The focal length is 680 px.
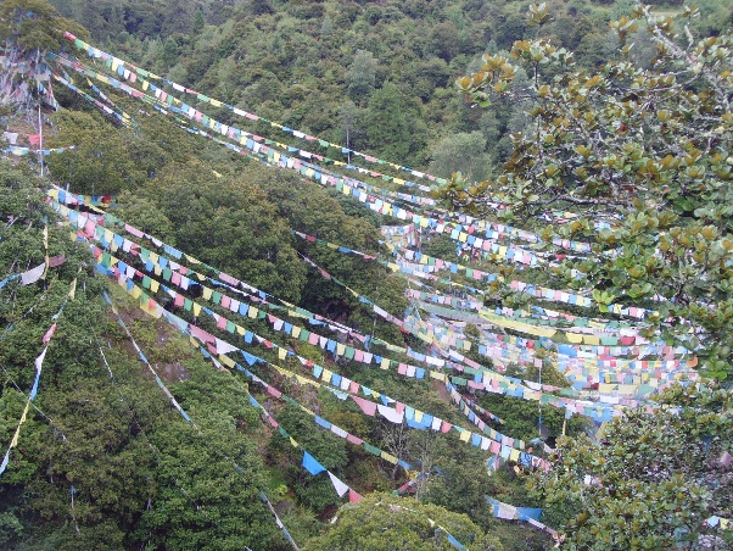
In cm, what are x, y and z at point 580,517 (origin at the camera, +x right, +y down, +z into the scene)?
(148, 167, 474)

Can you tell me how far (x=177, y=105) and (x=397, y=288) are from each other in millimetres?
7882

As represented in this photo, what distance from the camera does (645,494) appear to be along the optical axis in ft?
15.2

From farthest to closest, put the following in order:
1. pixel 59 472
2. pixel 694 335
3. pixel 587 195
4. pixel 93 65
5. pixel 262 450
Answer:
pixel 93 65
pixel 262 450
pixel 59 472
pixel 587 195
pixel 694 335

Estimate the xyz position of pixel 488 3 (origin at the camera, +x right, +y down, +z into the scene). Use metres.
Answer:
(8.73, -19.40, 48.68)

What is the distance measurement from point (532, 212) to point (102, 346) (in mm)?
9189

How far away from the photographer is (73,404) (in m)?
10.6

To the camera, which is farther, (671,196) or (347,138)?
(347,138)

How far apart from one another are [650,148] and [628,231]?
1020mm

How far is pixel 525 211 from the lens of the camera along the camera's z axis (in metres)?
4.65

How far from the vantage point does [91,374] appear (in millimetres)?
11314

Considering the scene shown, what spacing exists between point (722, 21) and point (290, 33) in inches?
1003

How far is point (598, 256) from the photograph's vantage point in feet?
13.2

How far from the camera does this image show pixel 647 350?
14.5 meters

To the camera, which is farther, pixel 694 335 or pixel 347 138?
pixel 347 138

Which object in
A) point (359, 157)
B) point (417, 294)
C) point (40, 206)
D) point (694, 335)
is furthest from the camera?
point (359, 157)

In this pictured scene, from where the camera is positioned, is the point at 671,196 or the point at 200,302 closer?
the point at 671,196

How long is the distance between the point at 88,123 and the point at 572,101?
1696cm

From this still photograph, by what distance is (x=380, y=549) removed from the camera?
10037 mm

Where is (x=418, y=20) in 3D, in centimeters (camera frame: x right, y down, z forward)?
(359, -1771, 4741)

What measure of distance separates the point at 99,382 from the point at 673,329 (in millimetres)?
9754

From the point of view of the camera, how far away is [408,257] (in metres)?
16.9

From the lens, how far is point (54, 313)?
36.2 feet
